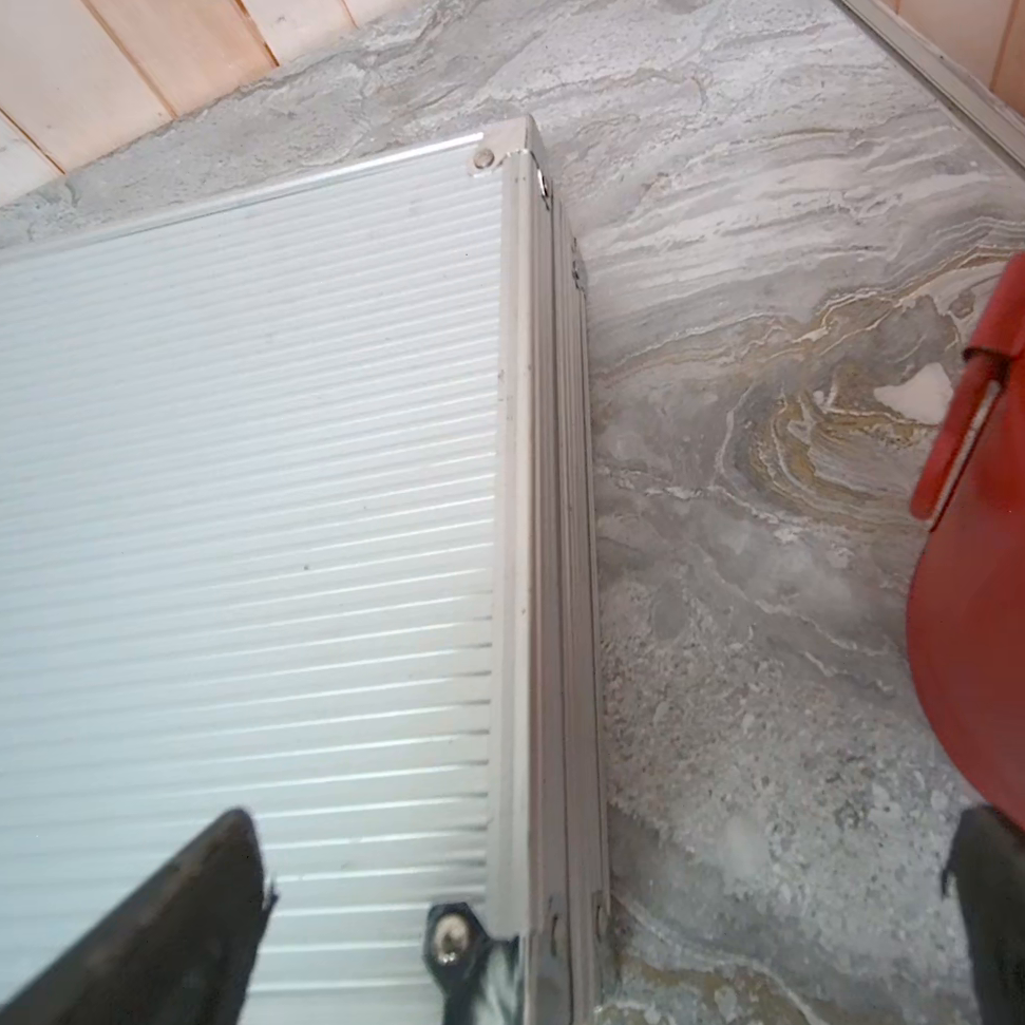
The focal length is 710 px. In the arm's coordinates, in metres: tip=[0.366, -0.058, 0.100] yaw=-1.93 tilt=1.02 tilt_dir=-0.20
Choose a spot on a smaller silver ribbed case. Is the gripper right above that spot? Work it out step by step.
Smaller silver ribbed case: pixel (170, 534)
Going straight down, the gripper lands at: (708, 874)
Gap right in the image ≈ -0.122 m
Gap up in the image ≈ 0.067 m
Image right, in the arm's axes = (cos(yaw), sin(yaw)) = (cos(-1.93), sin(-1.93)) = (-0.352, -0.936)
Image up, in the arm's axes = (-sin(yaw), cos(yaw)) = (0.936, -0.352)
Move = gap right * image right + gap up * image up = -0.122 * (-0.352, -0.936) + 0.067 * (0.936, -0.352) = (0.106, 0.091) m
Target = tip + move = (0.366, -0.058) + (0.106, 0.091) = (0.472, 0.033) m
Length of the move = sqrt(0.106^2 + 0.091^2) = 0.140 m
Lined up (within 0.02 m)? 0.140 >= 0.02, so no
